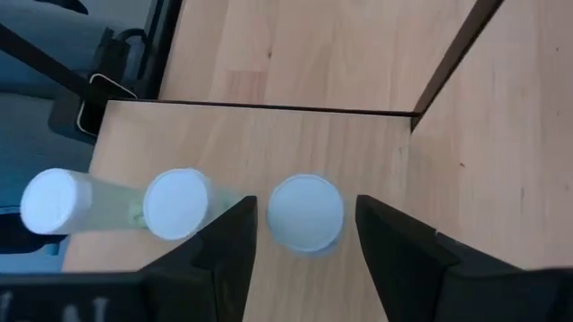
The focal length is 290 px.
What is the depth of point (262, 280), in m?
0.154
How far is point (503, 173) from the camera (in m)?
0.185
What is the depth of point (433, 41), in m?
0.213
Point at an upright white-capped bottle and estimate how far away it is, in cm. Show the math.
Location: (305, 213)
Opposite edges: (268, 208), (344, 218)
Span in the image = √((344 - 268)² + (218 - 208)²) = 77 px
Actual span ≈ 2.5 cm
Depth = focal length · actual span / span in the image = 290 · 2.5 / 77 = 9.4 cm
